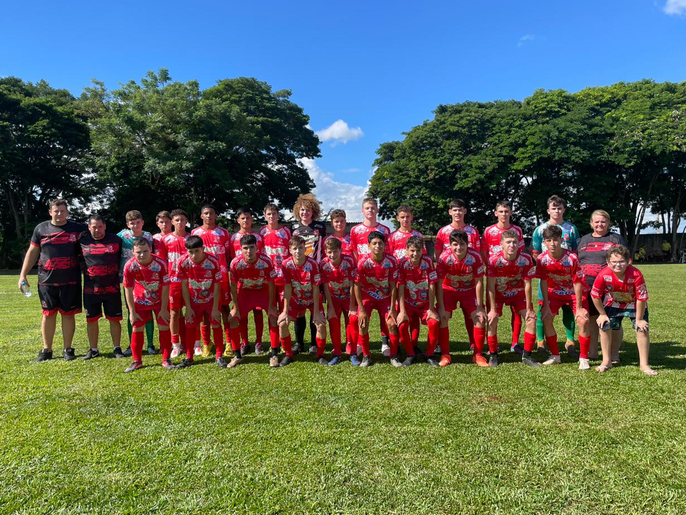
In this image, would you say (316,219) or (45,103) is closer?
(316,219)

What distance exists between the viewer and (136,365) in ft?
15.9

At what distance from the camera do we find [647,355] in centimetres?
435

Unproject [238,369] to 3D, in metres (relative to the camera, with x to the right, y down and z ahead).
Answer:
(-1.25, 1.34, 4.76)

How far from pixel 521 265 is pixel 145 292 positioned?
4.75 metres

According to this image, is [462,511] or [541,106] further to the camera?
[541,106]

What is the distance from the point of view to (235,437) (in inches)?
118

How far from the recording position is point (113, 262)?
5.41 metres

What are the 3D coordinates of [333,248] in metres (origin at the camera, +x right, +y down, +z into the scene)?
(-0.12, -0.11, 4.98)

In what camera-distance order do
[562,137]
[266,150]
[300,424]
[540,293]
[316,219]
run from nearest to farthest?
[300,424], [540,293], [316,219], [562,137], [266,150]

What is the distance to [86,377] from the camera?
14.9 feet

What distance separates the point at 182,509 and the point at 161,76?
30193 millimetres

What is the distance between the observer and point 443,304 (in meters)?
5.09

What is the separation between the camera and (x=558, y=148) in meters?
25.5

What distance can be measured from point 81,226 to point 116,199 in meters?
23.4

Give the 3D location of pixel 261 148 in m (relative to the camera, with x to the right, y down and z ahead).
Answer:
(-5.78, -7.67, 28.02)

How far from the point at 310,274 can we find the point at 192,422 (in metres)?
2.37

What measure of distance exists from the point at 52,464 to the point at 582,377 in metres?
4.78

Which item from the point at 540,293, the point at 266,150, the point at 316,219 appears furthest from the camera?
the point at 266,150

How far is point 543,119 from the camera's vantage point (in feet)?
91.7

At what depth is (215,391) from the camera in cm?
401

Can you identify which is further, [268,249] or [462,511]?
[268,249]

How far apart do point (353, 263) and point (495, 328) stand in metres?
1.91
